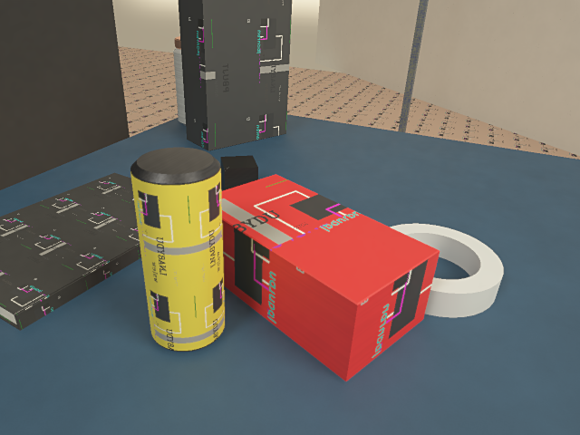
The real-world distance between the can @ (x=181, y=245) and the spot at pixel (x=331, y=217) is approximately 5 in.
The block @ (x=237, y=171) sits deeper in the scene than the book @ (x=65, y=247), by 5 in.
The range from the camera to the can @ (x=181, y=245) is 11 in.
Judging by eye, the box @ (x=323, y=271) is 12 in from the camera.
